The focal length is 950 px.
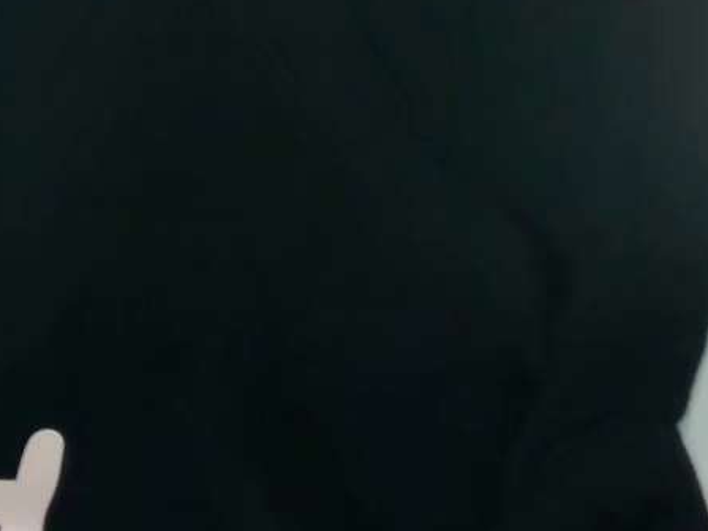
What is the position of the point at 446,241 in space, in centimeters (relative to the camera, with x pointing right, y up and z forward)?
(2.5, 0.7, 26.2)

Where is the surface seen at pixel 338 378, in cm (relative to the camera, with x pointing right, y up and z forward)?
(-0.4, -3.0, 25.1)

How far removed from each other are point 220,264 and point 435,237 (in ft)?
0.211

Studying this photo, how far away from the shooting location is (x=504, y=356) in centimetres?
24.0

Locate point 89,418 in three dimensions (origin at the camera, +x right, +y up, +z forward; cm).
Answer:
(-7.4, -4.3, 26.8)

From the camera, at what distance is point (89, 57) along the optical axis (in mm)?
338

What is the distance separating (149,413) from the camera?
26.3cm

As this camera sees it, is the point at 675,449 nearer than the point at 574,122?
Yes

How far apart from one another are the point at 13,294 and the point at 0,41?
110 millimetres

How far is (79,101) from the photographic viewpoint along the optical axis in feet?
1.079

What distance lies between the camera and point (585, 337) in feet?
0.775

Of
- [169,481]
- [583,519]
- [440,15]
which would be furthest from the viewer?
[440,15]

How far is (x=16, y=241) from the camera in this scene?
1.011 feet

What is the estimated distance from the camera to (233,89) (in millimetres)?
311

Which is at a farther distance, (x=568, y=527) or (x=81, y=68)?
(x=81, y=68)

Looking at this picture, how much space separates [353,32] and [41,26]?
122 mm

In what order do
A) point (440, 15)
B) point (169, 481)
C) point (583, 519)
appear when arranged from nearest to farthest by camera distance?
point (583, 519) → point (169, 481) → point (440, 15)

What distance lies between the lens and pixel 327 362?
10.02 inches

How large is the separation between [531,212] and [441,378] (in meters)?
0.052

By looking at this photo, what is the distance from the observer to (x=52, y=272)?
297 mm

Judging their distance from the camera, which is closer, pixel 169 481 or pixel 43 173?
pixel 169 481

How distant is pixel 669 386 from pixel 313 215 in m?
0.110
